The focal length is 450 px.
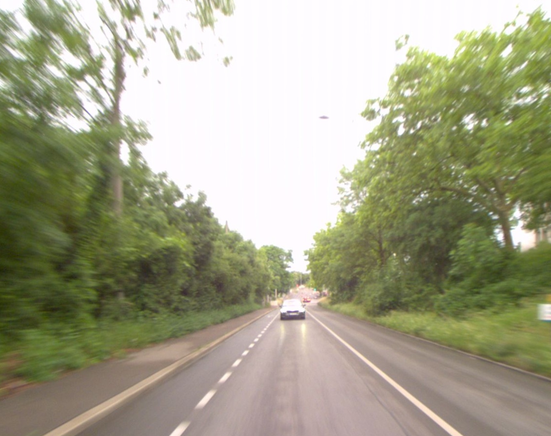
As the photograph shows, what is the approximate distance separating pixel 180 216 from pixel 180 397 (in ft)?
44.1

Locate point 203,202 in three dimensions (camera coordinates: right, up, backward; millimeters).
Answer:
(-3302, 623, -21303)

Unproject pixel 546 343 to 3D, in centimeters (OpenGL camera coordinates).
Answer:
(652, -299, -1012)

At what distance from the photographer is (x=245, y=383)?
846 centimetres

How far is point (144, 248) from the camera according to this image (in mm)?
14854

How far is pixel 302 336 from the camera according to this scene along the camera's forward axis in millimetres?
18000

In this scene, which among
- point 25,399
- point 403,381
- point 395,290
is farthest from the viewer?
point 395,290

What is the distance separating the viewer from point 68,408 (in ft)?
20.4

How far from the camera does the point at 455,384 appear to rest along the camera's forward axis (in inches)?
323

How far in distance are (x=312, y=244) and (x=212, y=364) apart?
206ft

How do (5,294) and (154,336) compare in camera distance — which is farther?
(154,336)

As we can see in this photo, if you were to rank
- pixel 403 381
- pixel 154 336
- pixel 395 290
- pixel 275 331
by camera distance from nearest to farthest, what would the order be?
pixel 403 381, pixel 154 336, pixel 275 331, pixel 395 290

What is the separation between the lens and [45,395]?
700 centimetres

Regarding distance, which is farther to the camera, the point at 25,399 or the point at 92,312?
the point at 92,312

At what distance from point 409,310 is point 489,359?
548 inches

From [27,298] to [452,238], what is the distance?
23.0 metres

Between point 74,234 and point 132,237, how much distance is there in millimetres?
2090

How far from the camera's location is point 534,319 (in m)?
11.8

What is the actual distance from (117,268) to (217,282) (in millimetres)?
16169

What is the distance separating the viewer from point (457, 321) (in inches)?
647

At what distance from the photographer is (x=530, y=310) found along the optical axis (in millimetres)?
13227

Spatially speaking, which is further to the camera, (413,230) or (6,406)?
(413,230)

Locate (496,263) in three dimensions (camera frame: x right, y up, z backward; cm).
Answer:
(908, -189, -1795)
